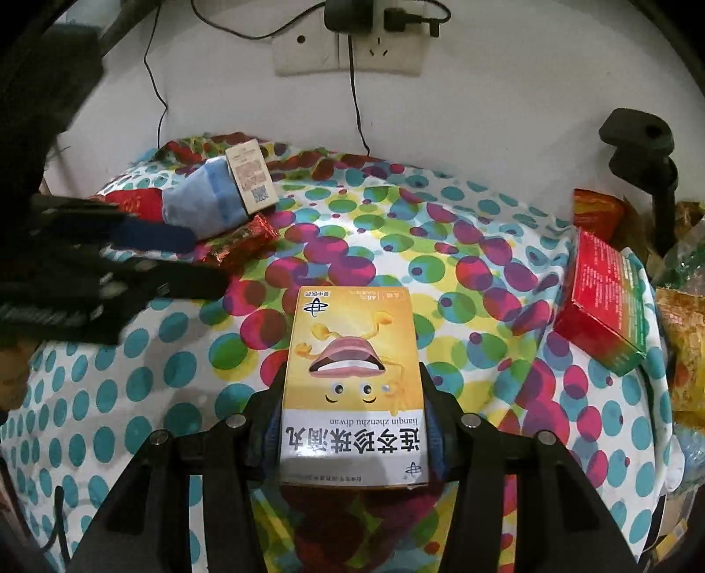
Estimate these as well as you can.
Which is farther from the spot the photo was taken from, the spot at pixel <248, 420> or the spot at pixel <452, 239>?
spot at pixel <452, 239>
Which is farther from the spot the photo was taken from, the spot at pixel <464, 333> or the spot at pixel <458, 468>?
spot at pixel <464, 333>
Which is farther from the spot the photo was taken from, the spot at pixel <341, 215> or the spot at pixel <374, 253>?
spot at pixel <341, 215>
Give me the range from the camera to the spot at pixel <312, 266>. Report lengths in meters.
0.179
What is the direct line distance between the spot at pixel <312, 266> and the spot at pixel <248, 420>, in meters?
0.120
